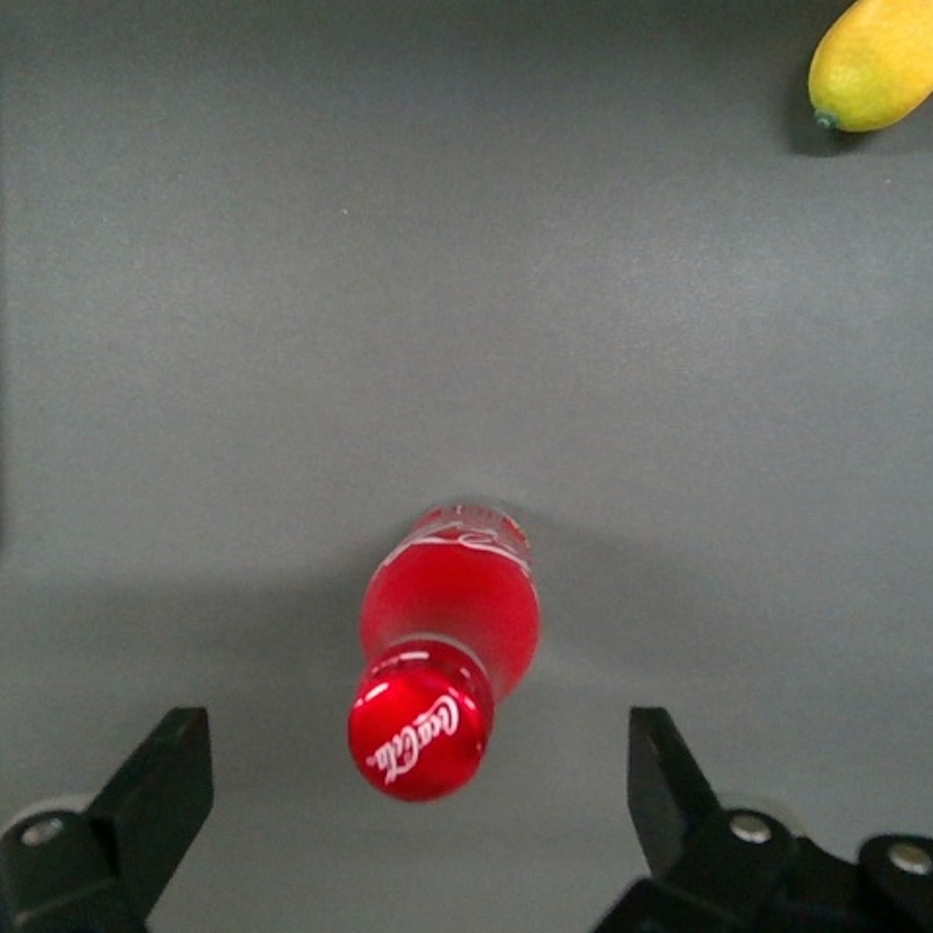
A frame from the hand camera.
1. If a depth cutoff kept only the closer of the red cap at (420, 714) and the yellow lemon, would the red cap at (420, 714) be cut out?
no
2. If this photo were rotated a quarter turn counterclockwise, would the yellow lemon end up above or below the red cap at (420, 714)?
above
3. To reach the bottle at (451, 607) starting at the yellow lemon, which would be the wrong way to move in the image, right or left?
right
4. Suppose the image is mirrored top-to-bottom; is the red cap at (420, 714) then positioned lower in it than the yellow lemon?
no
